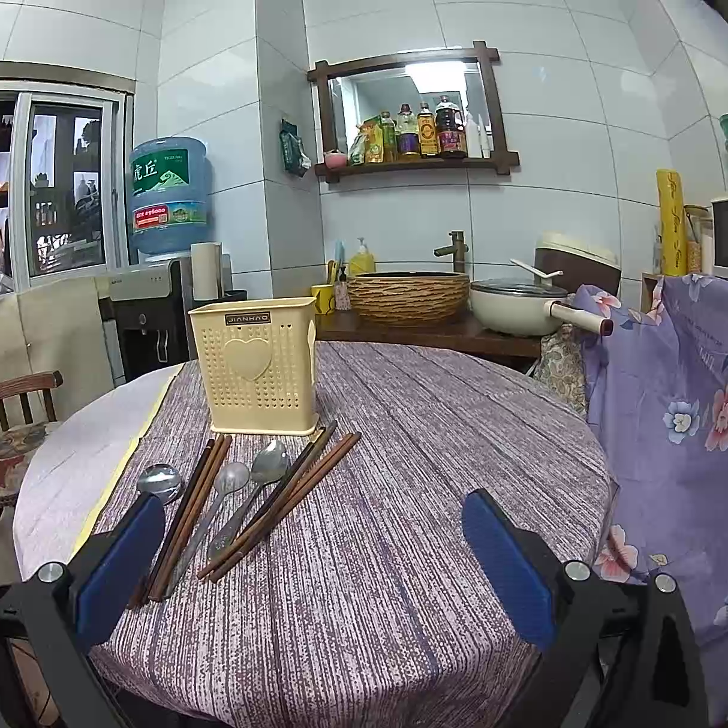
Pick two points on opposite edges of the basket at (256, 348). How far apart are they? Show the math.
True span ≈ 13.5 cm
Edges: (200, 369), (313, 365)
Span in pixels = √((313 - 200)² + (369 - 365)²) = 113 px
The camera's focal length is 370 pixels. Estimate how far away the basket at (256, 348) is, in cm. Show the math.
Depth = focal length · true span / span in pixels = 370 · 13.5 / 113 = 44.2 cm
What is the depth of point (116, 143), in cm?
99.2
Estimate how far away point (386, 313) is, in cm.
98.5
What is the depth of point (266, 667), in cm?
16.0
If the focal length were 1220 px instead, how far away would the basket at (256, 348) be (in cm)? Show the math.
Depth = focal length · true span / span in pixels = 1220 · 13.5 / 113 = 145.8 cm
